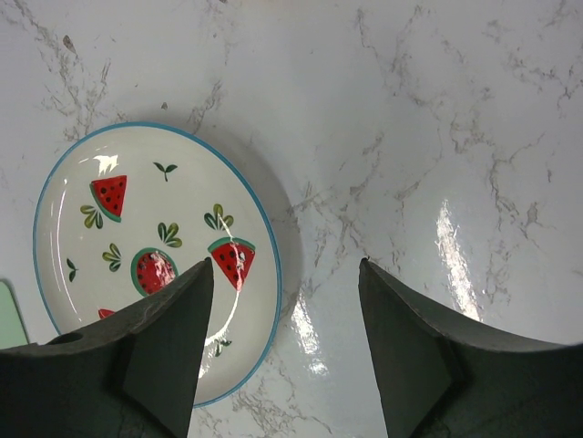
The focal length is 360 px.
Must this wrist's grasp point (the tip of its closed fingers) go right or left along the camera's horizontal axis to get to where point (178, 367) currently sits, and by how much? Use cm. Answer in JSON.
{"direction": "left", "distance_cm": 3.1}

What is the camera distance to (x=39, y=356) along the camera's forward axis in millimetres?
49

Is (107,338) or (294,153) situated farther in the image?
(294,153)

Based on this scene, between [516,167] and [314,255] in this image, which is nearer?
[516,167]

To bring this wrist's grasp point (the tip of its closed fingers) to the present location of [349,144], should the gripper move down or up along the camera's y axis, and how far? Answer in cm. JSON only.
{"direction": "up", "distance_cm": 6.6}

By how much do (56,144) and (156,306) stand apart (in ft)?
0.82

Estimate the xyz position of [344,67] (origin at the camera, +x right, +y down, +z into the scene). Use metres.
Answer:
(0.032, -0.090, 0.208)

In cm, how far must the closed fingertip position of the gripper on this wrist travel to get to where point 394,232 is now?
9.2

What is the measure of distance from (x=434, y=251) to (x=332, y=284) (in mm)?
65

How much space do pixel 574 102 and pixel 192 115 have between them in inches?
8.66

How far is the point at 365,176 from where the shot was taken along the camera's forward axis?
214 millimetres

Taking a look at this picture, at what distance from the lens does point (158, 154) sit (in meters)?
0.25

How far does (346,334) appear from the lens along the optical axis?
0.23 meters

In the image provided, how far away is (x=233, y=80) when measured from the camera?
0.23 metres

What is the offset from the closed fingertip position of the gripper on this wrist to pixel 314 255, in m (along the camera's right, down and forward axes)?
(0.018, 0.003, 0.082)

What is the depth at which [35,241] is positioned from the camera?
0.28 metres

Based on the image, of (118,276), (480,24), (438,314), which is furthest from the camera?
(118,276)

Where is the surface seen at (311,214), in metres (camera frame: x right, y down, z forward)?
(0.013, -0.003, 0.227)

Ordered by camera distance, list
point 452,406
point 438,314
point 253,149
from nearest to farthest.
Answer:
1. point 452,406
2. point 438,314
3. point 253,149

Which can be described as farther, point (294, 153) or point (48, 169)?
point (48, 169)

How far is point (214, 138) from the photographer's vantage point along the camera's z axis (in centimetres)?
24.0

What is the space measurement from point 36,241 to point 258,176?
0.616 ft

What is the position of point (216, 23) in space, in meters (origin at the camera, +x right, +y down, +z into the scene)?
(-0.047, -0.126, 0.228)

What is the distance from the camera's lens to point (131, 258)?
0.27m

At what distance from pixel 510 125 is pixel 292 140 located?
0.398ft

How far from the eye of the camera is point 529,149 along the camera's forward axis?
187mm

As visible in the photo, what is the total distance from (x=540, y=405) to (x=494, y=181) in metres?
0.17
